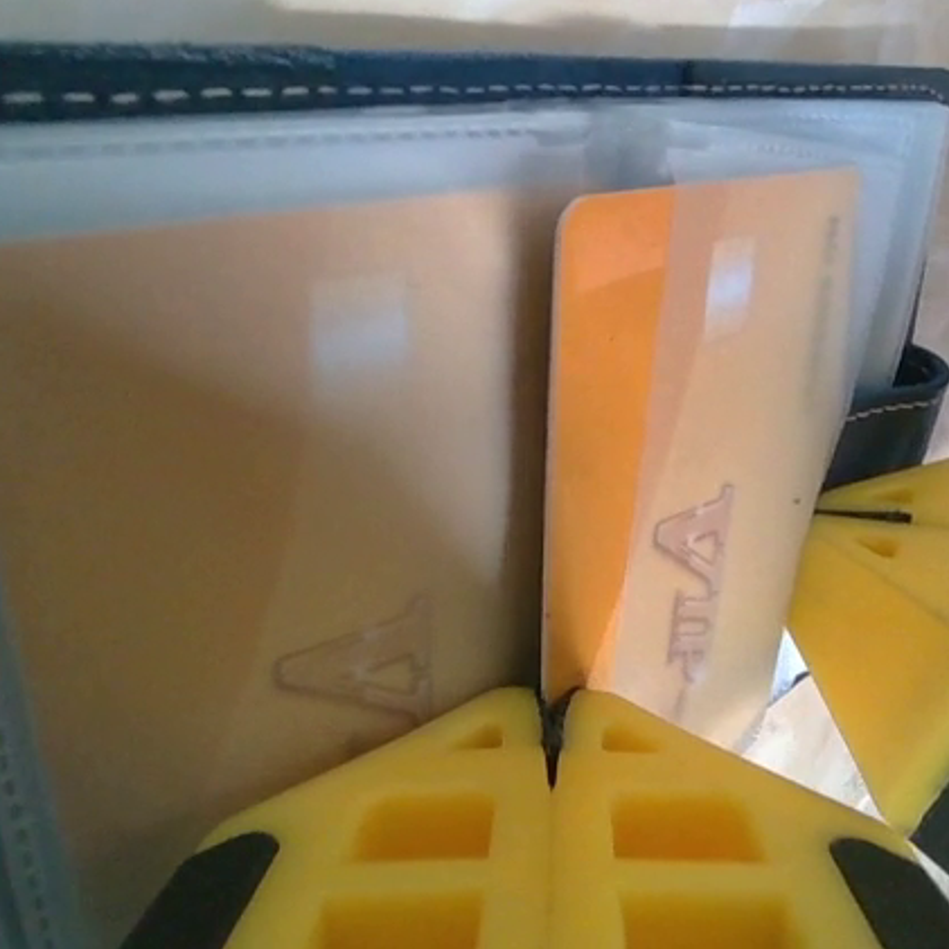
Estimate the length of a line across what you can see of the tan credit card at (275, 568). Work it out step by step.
Physical size ≈ 4.8 cm
Edge pixels: (6, 599), (539, 538)
Apparent size = √((539 − 6)² + (599 − 538)²) = 536 px
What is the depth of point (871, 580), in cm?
11.4
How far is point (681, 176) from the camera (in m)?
0.095
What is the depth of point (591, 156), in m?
0.085
